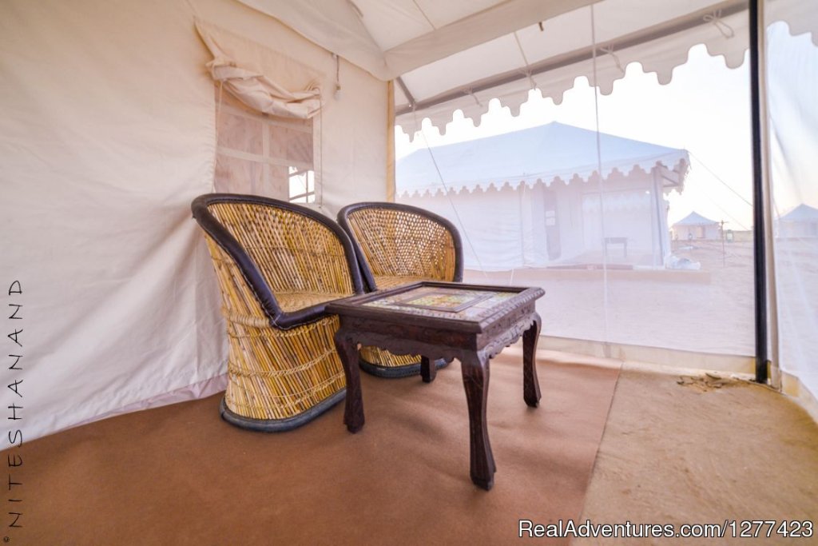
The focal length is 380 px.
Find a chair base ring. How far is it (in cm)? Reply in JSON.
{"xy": [280, 422], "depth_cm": 121.9}
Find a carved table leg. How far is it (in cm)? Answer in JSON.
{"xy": [478, 418], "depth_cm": 94.4}
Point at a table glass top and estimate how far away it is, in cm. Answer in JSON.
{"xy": [444, 303], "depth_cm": 113.2}
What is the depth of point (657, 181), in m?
1.795
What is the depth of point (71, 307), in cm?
119.9
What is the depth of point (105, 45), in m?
1.255
